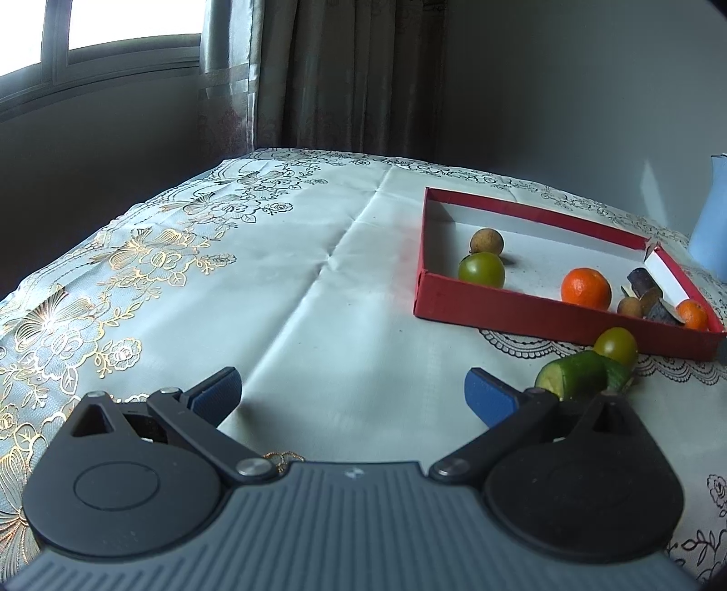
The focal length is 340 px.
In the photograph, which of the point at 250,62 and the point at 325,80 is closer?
the point at 250,62

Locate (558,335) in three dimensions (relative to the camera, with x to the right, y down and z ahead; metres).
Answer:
(0.140, 0.033, 0.200)

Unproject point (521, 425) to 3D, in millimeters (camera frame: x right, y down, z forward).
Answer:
(43, 35, 74)

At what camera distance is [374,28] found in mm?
735

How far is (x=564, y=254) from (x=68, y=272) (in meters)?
0.50

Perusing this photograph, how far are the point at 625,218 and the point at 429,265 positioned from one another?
21.36 inches

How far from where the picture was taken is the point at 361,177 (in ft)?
1.57

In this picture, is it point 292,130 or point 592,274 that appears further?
point 292,130

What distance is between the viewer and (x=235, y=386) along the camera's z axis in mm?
131

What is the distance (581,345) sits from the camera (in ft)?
0.66

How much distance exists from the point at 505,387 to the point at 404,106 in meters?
1.19

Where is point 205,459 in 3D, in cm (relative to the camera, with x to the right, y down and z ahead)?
(-3.4, 3.9, 6.5)

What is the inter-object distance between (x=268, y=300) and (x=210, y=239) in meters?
0.12

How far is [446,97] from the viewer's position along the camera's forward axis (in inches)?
45.02

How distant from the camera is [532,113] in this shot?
38.15 inches

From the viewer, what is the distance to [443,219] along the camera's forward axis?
0.36 meters

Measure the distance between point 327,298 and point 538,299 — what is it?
138 millimetres

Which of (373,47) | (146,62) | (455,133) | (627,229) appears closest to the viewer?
(627,229)

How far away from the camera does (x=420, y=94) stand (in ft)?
3.62

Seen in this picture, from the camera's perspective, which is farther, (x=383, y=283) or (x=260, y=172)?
(x=260, y=172)

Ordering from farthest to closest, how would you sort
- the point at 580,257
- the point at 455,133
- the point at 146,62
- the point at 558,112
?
1. the point at 455,133
2. the point at 558,112
3. the point at 146,62
4. the point at 580,257

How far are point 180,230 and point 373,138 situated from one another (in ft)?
2.54

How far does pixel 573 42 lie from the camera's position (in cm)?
74.3
